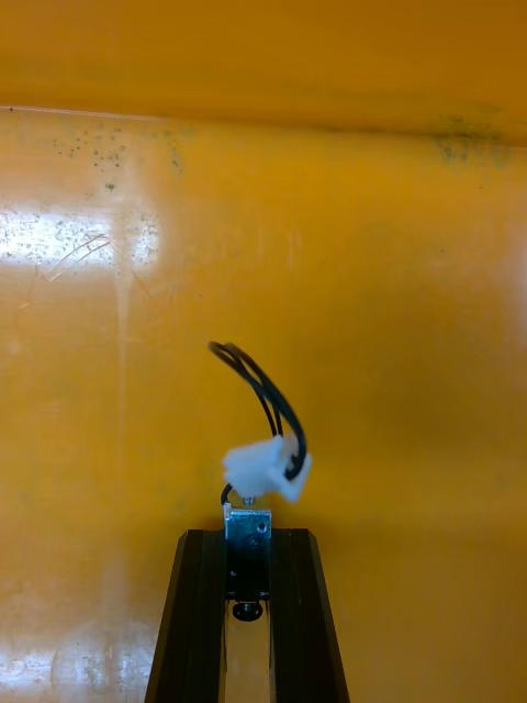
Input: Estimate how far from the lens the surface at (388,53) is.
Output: 2.9 inches.
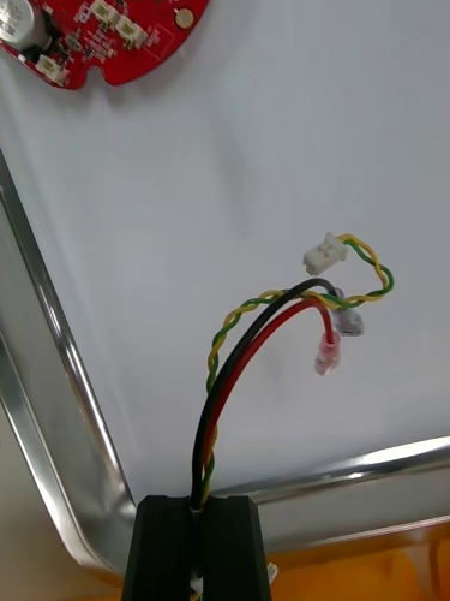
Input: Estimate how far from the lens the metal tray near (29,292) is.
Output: 7.6 inches.
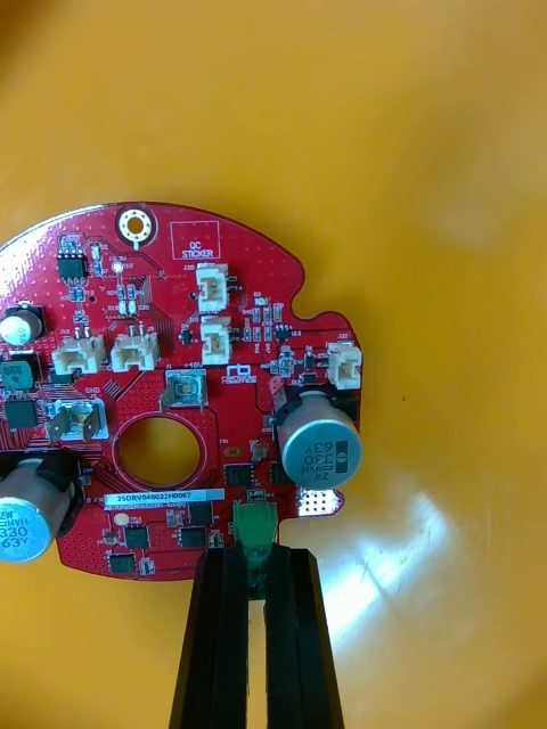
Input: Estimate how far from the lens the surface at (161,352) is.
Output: 3.7 inches.
